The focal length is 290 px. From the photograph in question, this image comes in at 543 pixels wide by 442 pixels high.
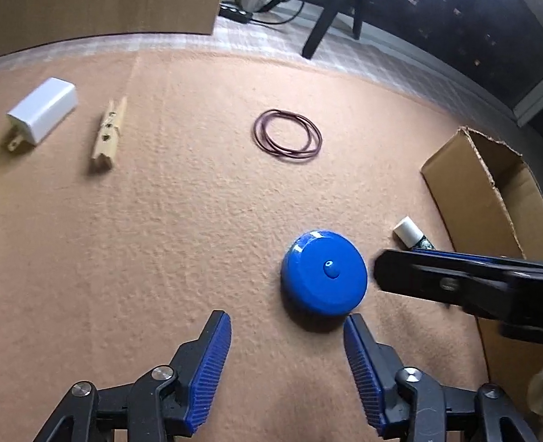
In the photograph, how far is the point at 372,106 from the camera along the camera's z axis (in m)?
0.28

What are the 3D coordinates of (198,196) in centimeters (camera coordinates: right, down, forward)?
(-4.3, -1.4, 16.6)

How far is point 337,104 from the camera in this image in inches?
10.24

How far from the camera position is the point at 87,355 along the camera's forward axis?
0.10m

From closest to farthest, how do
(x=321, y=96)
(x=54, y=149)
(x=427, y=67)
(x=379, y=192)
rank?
(x=54, y=149), (x=379, y=192), (x=321, y=96), (x=427, y=67)

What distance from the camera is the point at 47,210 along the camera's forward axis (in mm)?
131

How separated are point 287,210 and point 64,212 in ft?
0.45

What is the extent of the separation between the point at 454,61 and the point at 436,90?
0.21 metres

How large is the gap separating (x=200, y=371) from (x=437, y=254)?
0.346 ft

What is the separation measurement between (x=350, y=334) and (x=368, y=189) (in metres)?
0.14

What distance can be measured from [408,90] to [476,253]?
0.917 feet

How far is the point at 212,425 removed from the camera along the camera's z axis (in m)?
0.11

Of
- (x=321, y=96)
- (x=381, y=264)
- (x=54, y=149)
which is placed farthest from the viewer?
(x=321, y=96)

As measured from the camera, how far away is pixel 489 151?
0.24 metres

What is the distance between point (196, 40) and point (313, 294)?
28.2 cm

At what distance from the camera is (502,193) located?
28.5 centimetres

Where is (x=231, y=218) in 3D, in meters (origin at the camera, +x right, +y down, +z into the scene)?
(-0.023, -0.002, 0.165)

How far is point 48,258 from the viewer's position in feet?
0.39

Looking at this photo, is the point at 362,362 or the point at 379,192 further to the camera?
the point at 379,192

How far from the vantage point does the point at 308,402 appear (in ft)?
0.41

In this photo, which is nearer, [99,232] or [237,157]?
[99,232]

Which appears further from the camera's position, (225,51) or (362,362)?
(225,51)

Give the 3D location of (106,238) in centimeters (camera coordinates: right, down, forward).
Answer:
(-8.9, 0.8, 13.6)
